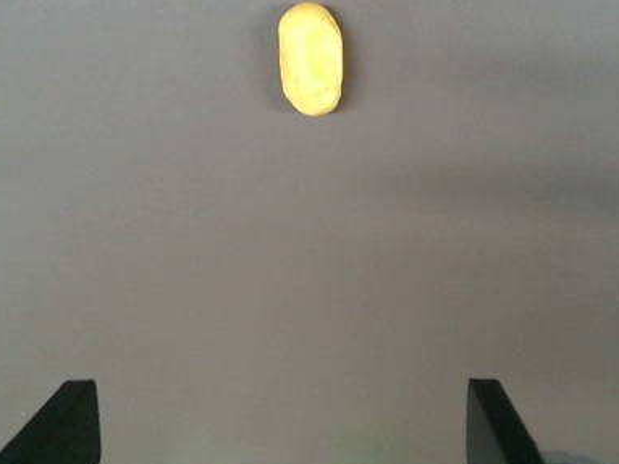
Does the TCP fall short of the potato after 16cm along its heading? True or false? true
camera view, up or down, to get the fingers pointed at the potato up
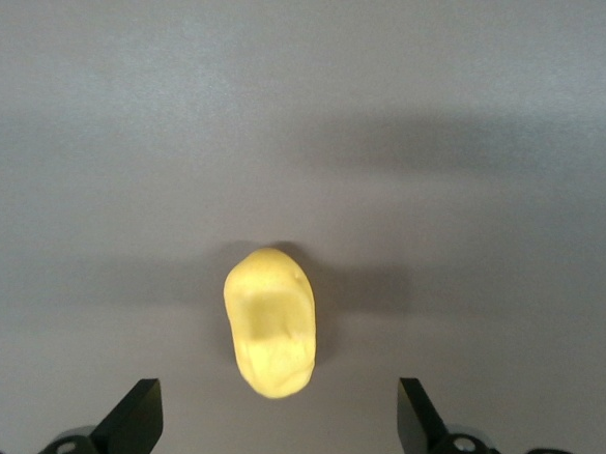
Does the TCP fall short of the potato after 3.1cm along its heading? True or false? true
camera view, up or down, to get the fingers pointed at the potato up
